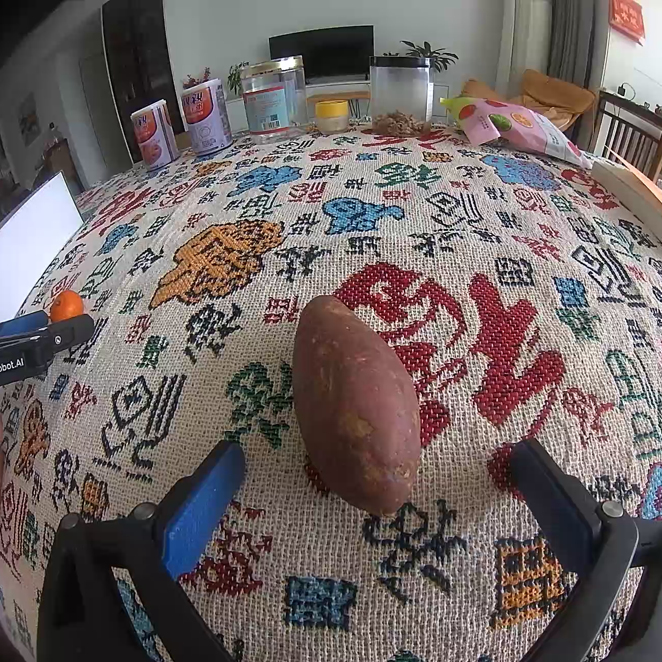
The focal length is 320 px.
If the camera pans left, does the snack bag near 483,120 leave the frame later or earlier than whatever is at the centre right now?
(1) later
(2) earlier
(2)
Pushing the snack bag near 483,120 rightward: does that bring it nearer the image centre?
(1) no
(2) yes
(1)
